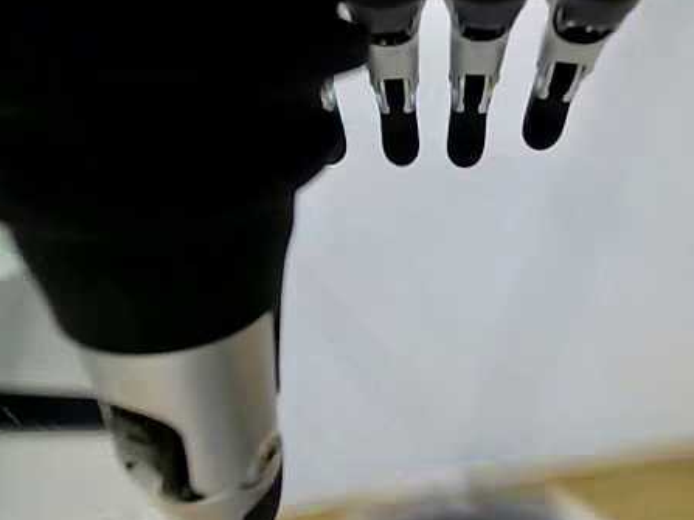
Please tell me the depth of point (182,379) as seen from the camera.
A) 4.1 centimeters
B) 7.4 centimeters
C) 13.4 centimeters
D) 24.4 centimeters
B)

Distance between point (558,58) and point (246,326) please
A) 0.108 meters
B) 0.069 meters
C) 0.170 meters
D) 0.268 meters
A)

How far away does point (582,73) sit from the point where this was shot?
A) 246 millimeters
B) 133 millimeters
B)

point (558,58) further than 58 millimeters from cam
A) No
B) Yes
B)

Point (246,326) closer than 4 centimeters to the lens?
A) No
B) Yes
A)

